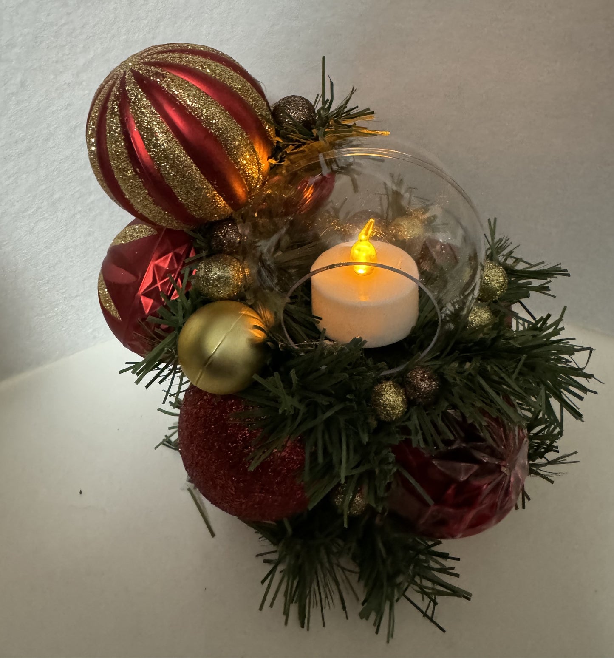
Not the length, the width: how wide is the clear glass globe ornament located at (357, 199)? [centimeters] 8.1cm.
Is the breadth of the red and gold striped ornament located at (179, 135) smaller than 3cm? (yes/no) No.
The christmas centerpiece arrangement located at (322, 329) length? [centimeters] 22.1cm.
